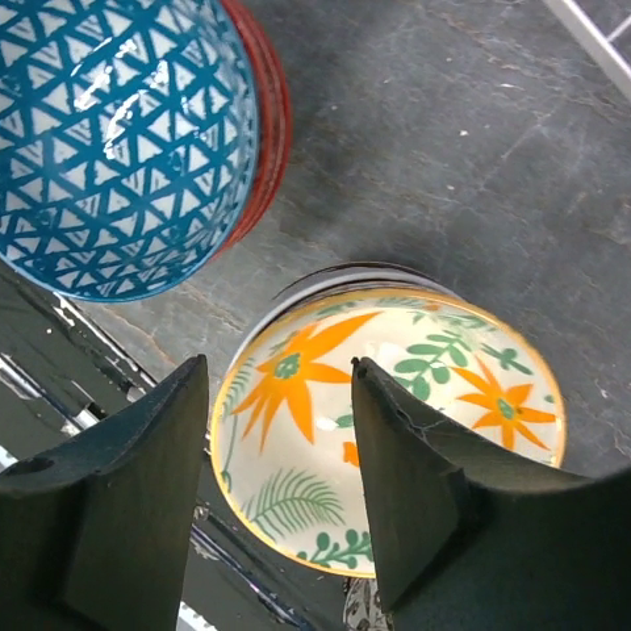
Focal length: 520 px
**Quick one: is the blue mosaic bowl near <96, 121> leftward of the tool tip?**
Yes

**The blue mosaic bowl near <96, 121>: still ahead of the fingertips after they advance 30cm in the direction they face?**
No

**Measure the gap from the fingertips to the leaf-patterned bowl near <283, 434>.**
2.8in

